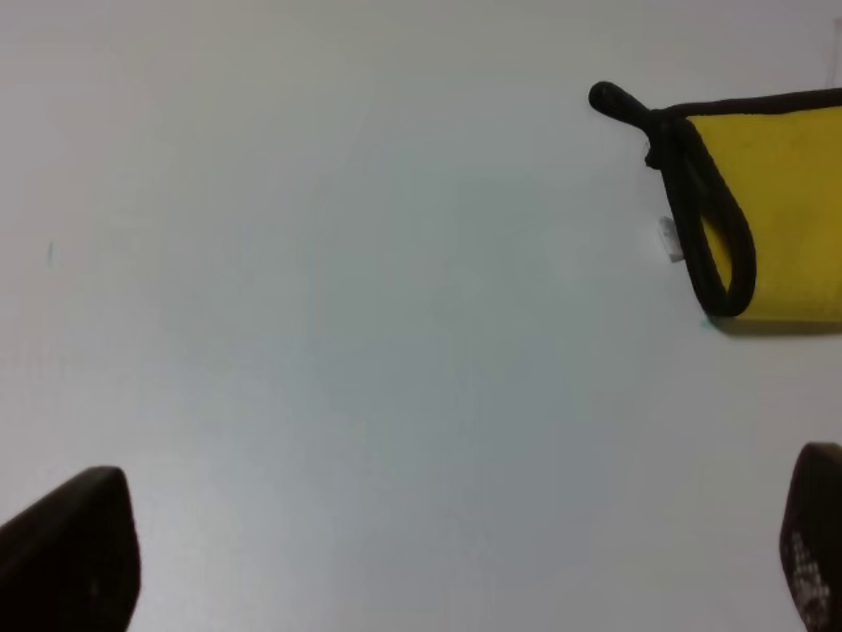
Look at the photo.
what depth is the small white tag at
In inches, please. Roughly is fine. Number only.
15
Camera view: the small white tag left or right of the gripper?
right
